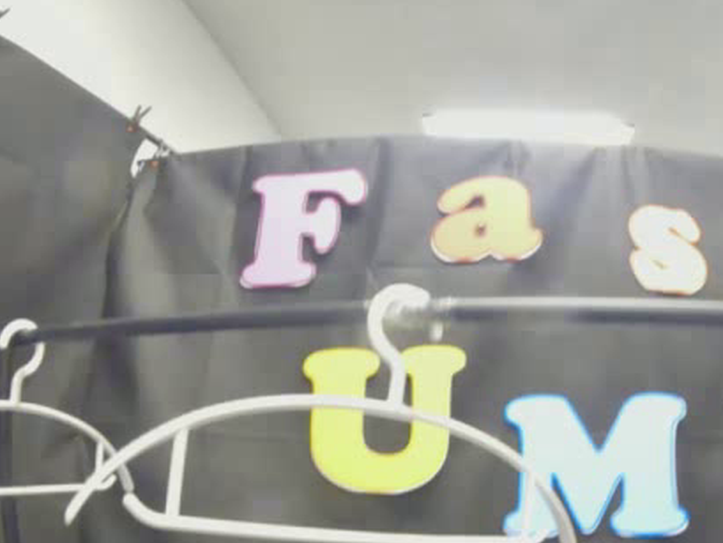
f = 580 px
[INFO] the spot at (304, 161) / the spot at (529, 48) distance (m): 2.03
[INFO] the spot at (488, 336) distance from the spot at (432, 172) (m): 0.53
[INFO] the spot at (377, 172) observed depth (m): 1.47
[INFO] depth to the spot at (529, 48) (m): 2.92
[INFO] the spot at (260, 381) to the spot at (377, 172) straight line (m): 0.68
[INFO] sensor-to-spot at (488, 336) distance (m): 1.09
